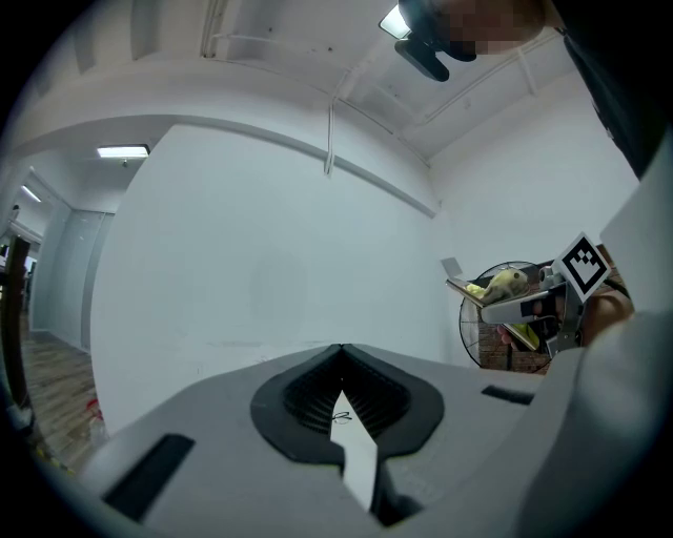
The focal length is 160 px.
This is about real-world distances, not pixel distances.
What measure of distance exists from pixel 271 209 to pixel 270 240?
0.517 ft

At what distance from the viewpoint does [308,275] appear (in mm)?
715

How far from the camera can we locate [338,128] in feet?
3.375

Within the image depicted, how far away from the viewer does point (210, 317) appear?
0.486 m

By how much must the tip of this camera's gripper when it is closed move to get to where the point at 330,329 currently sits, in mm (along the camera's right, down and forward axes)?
(-37, 233, 592)

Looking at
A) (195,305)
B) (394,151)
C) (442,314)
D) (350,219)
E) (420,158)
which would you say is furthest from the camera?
(420,158)

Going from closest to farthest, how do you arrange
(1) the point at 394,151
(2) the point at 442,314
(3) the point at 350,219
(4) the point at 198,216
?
(4) the point at 198,216, (3) the point at 350,219, (2) the point at 442,314, (1) the point at 394,151

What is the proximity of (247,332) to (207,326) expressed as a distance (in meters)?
0.154

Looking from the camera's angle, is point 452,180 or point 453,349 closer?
point 453,349

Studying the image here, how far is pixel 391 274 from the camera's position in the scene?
97.7cm

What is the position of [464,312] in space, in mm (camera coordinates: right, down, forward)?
(915, 326, 942)

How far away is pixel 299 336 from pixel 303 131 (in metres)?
1.206

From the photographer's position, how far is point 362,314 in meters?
0.801

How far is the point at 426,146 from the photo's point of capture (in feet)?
5.264

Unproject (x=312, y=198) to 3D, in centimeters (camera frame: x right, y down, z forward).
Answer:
(-13.3, -38.2, 82.6)

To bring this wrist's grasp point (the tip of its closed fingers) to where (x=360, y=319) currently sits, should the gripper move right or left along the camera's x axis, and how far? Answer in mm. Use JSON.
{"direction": "right", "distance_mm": 111}

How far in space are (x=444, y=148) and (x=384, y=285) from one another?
2130 millimetres

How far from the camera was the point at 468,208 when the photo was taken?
1.301 meters

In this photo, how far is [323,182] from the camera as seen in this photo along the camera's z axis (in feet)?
2.917

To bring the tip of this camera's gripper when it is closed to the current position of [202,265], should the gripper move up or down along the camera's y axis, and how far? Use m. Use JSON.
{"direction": "up", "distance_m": 0.062}

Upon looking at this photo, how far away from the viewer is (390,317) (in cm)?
89.1

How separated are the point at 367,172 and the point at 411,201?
52.8 cm

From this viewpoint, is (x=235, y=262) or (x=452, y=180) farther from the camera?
(x=452, y=180)

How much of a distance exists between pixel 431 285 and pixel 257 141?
160.1 cm

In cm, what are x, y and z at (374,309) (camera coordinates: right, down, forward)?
(20.9, 23.3, 84.8)

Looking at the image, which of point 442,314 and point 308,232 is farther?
point 442,314

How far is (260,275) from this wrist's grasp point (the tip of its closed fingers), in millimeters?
599
